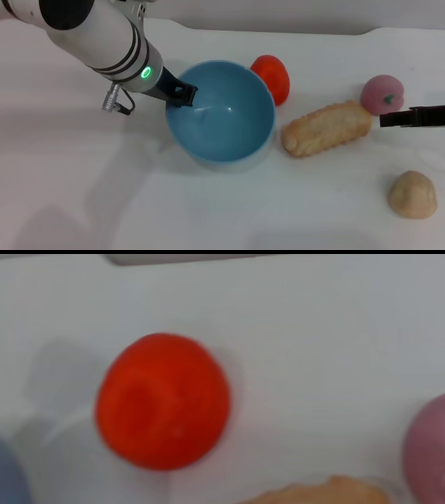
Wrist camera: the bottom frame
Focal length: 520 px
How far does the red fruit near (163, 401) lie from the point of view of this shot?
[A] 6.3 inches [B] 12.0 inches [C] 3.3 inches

[B]

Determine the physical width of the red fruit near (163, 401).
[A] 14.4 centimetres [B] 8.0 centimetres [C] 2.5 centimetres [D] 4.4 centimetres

[B]

